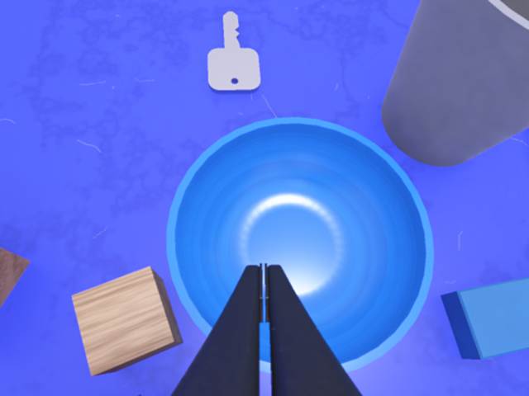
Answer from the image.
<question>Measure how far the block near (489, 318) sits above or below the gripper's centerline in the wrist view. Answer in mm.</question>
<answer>31 millimeters down</answer>
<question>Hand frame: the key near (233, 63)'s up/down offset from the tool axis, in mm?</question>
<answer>63 millimeters up</answer>
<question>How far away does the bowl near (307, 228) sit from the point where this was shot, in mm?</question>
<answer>177 millimeters</answer>
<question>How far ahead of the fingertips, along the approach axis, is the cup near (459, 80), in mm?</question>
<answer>31 millimeters</answer>
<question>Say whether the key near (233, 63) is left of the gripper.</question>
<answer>yes</answer>
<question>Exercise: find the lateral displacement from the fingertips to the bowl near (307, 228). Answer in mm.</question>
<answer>21 millimeters to the right</answer>
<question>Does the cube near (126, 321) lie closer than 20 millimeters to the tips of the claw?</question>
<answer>no</answer>
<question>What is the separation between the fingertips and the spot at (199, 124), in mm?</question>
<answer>97 millimeters</answer>
